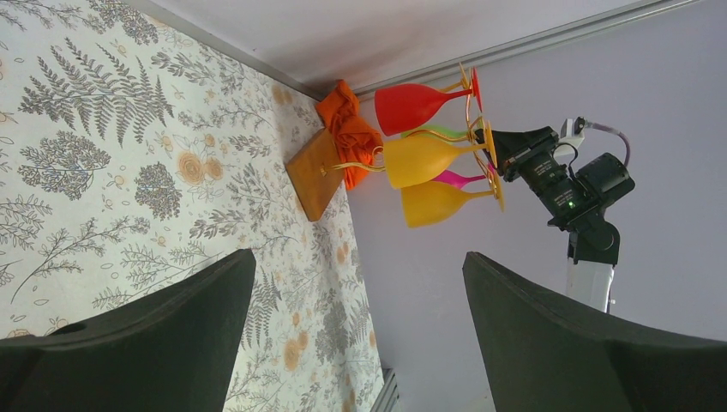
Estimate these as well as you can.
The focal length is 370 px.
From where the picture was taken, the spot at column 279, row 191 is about 0.62 m away.
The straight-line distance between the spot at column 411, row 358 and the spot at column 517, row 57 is 0.80 m.
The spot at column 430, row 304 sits 0.95 m from the camera.
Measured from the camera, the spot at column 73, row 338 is 0.06 m away.
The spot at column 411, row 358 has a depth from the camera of 0.98 m.
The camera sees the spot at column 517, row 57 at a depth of 0.86 m.
